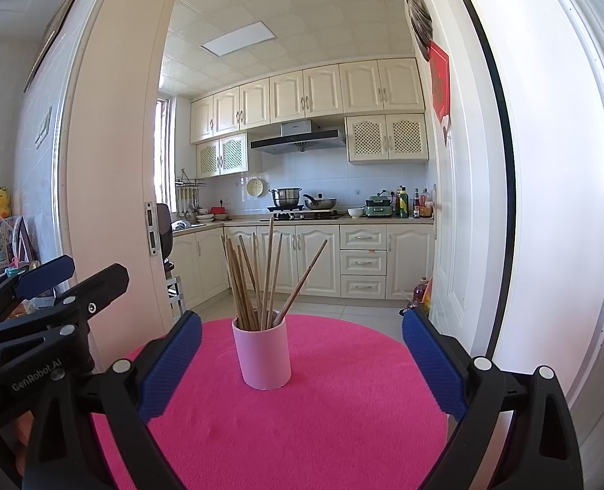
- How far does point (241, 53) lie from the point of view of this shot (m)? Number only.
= 1.80
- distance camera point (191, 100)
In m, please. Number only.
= 2.65
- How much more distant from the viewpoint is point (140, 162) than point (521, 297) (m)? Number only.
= 0.25
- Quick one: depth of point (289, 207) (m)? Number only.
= 2.60
